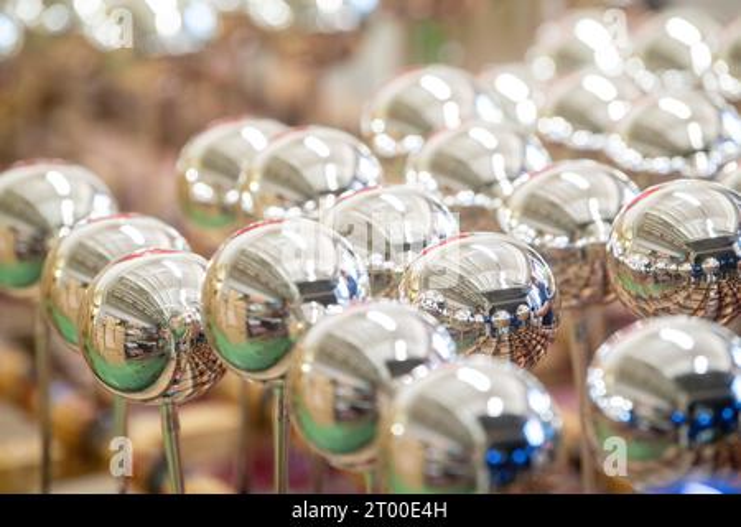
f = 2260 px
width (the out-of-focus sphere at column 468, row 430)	57 millimeters
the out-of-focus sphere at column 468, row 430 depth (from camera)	711 millimeters
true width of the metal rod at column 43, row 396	5 millimeters
